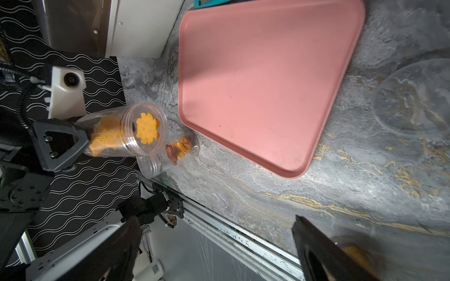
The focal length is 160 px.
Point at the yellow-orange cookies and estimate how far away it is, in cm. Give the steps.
Position in the image: (147, 127)
Edge pixels: (148, 113), (148, 143)
Size in pixels = 143 − 113 = 30 px
Real size ≈ 3.8 cm
Distance = focal length × real size / size in pixels = 160 × 3.8 / 30 = 20.3 cm
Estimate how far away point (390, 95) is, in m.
0.159
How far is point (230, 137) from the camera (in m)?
0.314
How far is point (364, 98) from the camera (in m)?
0.173
